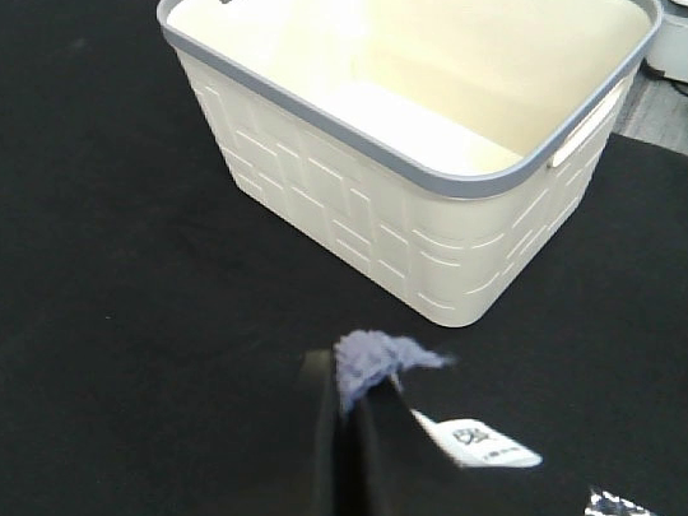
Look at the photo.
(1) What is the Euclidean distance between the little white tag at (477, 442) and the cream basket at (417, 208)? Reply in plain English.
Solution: It comes to 19.3 cm.
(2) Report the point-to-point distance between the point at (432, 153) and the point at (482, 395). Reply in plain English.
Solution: It's about 27.5 cm.
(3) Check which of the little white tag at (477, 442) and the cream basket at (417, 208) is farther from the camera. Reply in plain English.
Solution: the little white tag
